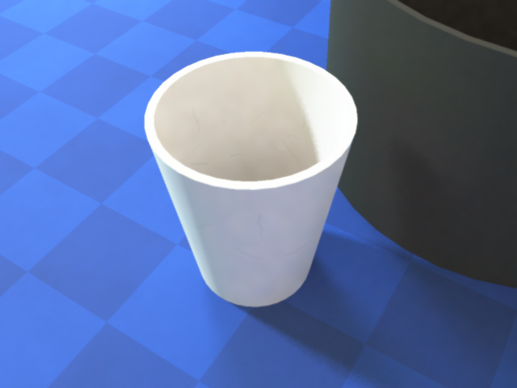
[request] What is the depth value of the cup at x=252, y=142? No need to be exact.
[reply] roughly 10 inches
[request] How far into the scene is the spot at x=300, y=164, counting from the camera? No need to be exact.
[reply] roughly 10 inches
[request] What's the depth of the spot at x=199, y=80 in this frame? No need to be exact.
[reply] roughly 9 inches
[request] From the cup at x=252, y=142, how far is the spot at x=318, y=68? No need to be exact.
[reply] roughly 2 inches
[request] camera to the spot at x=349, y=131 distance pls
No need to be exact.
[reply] roughly 7 inches
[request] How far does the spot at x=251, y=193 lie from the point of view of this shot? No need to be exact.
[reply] roughly 7 inches
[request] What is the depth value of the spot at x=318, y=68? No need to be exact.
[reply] roughly 8 inches
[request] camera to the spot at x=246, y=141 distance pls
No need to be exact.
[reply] roughly 10 inches
